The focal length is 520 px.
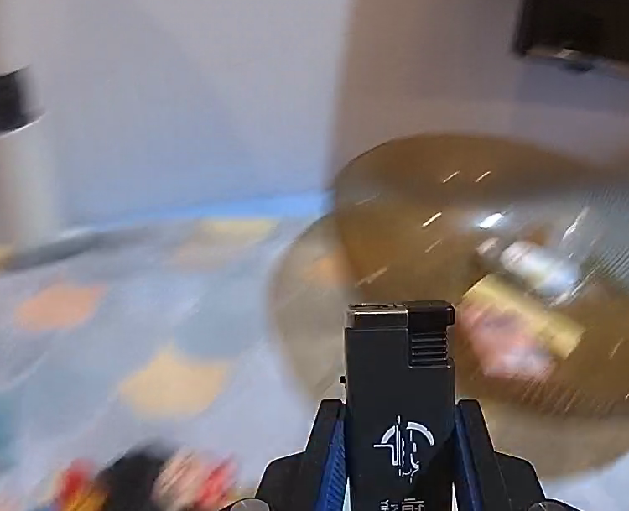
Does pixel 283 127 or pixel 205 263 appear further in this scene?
pixel 283 127

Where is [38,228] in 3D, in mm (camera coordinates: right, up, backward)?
(-177, 19, -296)

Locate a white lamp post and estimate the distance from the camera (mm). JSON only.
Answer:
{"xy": [8, 117], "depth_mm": 258}

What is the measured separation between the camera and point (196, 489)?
0.191m

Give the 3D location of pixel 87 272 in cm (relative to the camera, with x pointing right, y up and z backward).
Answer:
(-14.4, -0.9, -30.4)

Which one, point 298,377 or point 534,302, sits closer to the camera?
point 298,377

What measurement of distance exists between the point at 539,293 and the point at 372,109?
0.211 meters

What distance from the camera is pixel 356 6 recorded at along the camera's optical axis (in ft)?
1.224

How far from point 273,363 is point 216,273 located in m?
0.080

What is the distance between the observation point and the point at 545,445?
23.5 cm

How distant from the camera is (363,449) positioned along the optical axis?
0.341ft

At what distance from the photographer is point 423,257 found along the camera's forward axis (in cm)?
35.6

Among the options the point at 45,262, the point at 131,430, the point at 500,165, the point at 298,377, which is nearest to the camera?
the point at 131,430

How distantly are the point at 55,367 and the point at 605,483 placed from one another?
29.4 cm

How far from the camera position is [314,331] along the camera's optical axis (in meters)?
0.299

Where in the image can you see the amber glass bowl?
(428, 176)

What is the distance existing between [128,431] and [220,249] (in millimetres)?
147

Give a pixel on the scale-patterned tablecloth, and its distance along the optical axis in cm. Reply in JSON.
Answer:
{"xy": [84, 327], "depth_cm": 27.1}

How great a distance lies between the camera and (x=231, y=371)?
27.2 cm

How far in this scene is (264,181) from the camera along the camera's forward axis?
43.8 centimetres

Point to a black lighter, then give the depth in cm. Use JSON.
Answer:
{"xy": [400, 461], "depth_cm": 10.2}
